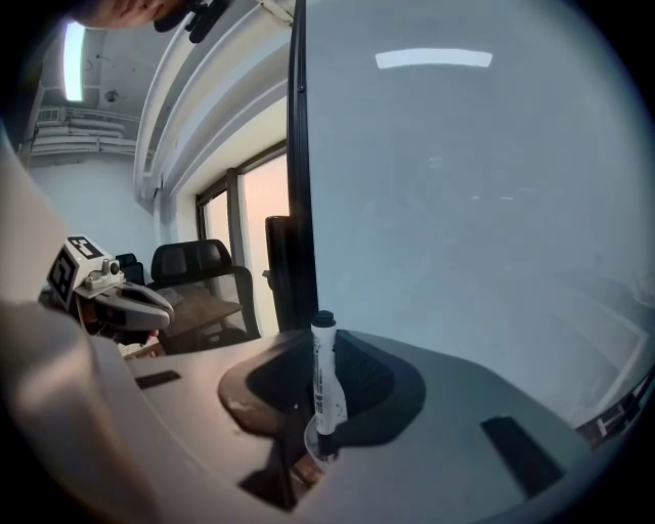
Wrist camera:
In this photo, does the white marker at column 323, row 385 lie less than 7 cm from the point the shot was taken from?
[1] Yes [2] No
2
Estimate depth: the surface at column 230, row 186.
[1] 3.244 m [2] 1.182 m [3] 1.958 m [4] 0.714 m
2
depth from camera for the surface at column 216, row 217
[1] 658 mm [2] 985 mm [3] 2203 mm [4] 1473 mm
4
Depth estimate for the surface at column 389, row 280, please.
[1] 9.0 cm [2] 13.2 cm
1
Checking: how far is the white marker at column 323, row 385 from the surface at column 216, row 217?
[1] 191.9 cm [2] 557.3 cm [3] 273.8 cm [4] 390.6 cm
1
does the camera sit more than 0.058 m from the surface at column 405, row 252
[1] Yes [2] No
1
